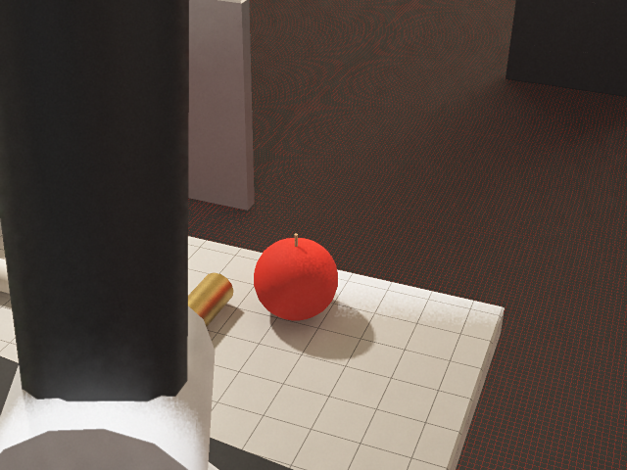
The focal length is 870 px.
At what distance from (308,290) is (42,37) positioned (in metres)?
0.38

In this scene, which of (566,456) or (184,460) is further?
(566,456)

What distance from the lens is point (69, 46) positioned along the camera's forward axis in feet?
0.93

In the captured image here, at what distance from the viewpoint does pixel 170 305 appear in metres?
0.36

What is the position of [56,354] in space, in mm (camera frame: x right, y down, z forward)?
(-105, 49, 353)

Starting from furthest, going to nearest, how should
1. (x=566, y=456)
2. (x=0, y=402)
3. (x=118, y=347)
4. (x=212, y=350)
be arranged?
(x=566, y=456), (x=0, y=402), (x=212, y=350), (x=118, y=347)

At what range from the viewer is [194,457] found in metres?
0.38

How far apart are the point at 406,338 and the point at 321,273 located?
3.22 inches

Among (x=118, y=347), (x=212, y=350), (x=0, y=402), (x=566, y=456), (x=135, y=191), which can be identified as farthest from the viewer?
(x=566, y=456)

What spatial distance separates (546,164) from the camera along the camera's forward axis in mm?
2651

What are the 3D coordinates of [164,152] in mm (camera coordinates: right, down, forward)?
(-56, -31, 323)

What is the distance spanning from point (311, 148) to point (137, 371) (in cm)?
238.8

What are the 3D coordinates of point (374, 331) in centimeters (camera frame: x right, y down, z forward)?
(4.7, 7.4, 66.3)

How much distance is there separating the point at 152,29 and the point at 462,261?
6.377 feet

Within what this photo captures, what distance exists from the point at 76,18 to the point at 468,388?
41.8 cm

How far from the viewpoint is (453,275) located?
2.13m

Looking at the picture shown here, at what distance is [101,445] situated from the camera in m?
0.36

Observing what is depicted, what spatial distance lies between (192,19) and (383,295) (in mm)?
1603

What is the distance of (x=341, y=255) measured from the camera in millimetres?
2205

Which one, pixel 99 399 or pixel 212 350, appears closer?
pixel 99 399

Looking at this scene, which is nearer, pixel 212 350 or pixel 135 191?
pixel 135 191

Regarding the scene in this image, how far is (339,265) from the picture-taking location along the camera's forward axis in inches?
85.14

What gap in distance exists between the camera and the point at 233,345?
647 millimetres
